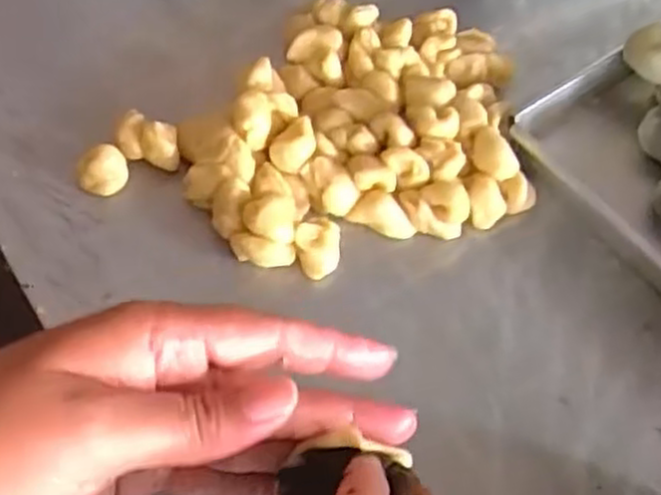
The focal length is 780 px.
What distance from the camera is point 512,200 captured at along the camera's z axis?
414 millimetres

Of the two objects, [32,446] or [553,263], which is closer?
[32,446]

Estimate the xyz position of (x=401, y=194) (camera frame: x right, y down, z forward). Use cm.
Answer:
(3.6, -2.7, 39.8)

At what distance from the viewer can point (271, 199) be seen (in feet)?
1.25

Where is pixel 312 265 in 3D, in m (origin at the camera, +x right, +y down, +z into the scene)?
(-0.009, 0.009, 0.384)

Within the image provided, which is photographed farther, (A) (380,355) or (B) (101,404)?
(A) (380,355)

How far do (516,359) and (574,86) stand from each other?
0.17 metres

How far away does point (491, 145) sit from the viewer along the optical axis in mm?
406

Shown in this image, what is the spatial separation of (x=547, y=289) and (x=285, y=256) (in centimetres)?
13.5

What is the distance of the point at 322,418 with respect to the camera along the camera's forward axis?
0.900ft

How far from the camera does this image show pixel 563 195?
0.43m

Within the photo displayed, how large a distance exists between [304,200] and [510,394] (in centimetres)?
14.2

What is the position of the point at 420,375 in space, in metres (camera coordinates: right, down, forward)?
(0.041, 0.059, 0.360)

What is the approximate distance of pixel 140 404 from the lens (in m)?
0.23

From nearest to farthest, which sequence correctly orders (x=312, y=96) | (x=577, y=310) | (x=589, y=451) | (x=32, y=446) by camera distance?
(x=32, y=446)
(x=589, y=451)
(x=577, y=310)
(x=312, y=96)

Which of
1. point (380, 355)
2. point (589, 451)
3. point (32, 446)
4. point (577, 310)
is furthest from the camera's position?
point (577, 310)

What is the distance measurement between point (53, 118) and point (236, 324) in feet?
0.73

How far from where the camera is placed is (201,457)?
9.60 inches

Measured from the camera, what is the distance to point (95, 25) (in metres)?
0.47

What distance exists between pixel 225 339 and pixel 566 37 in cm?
35.1

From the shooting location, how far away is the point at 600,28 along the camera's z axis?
51.0cm

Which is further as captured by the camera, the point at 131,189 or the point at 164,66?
the point at 164,66

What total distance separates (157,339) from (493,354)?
18.4 centimetres
